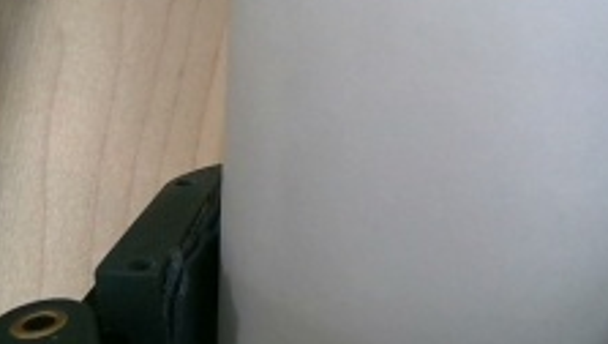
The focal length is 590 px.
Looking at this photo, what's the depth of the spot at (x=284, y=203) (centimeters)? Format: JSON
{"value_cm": 6.5}
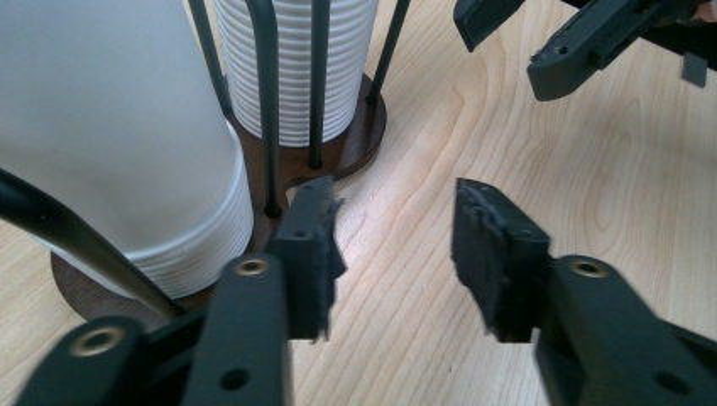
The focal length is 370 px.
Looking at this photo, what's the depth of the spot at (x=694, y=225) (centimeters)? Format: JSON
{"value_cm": 24.6}
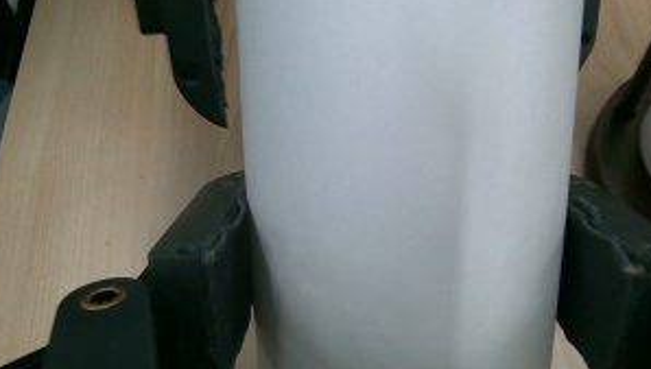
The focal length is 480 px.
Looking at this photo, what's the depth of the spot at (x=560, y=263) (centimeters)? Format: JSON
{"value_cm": 7.3}
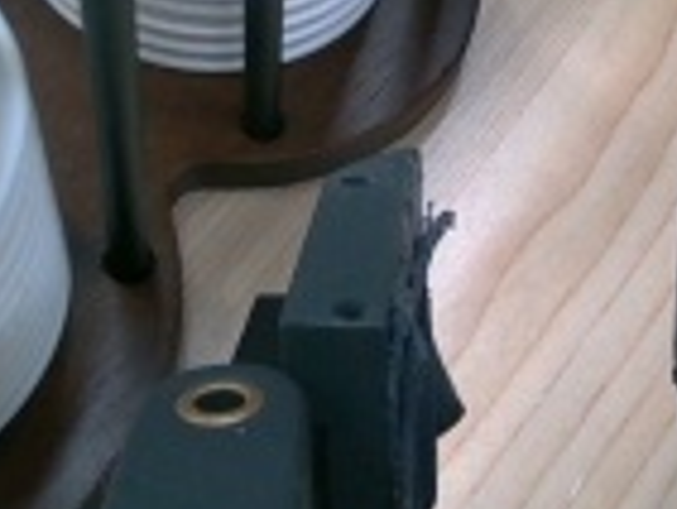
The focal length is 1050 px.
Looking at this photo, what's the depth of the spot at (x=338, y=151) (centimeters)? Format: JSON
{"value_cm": 20.7}
